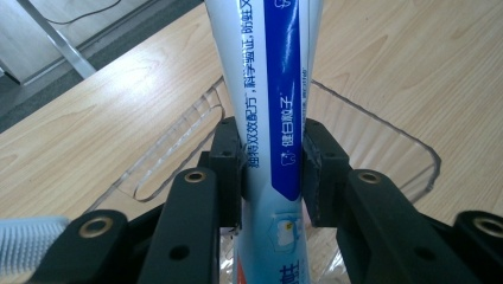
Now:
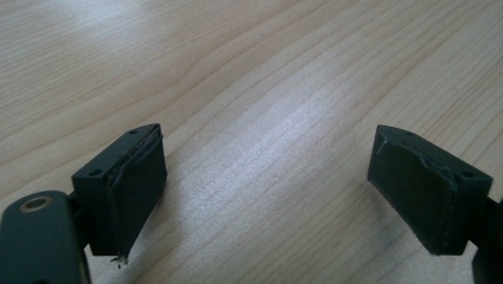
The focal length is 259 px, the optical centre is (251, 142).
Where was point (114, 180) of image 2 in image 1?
on the gripper
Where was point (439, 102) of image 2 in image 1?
out of view
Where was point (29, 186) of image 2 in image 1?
out of view
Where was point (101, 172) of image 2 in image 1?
on the gripper
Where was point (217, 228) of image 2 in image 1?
out of view
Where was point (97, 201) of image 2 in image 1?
on the gripper
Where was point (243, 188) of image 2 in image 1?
out of view
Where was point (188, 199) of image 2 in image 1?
out of view
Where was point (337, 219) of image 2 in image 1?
out of view
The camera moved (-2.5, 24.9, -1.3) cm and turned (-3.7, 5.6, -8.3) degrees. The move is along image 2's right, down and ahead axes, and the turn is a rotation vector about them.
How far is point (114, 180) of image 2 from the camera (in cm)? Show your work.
Same point in image 1: it moves with the camera, so can't triangulate
Estimated depth ≈ 6.5 cm
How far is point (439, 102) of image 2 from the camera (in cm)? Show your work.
Same point in image 1: out of view, so can't triangulate
Estimated depth ≈ 12.6 cm
